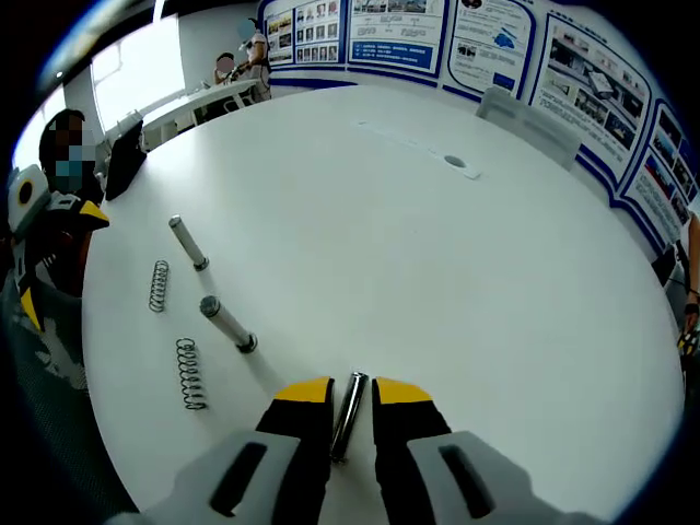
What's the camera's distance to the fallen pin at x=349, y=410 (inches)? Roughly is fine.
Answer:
approx. 5 inches
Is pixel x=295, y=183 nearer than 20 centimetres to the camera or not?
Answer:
no
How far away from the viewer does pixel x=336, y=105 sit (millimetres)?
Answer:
approx. 517 millimetres
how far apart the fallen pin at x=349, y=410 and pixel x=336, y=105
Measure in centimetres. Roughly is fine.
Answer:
approx. 67 centimetres
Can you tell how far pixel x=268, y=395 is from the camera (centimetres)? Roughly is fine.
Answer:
approx. 13 centimetres
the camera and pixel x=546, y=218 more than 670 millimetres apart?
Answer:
no
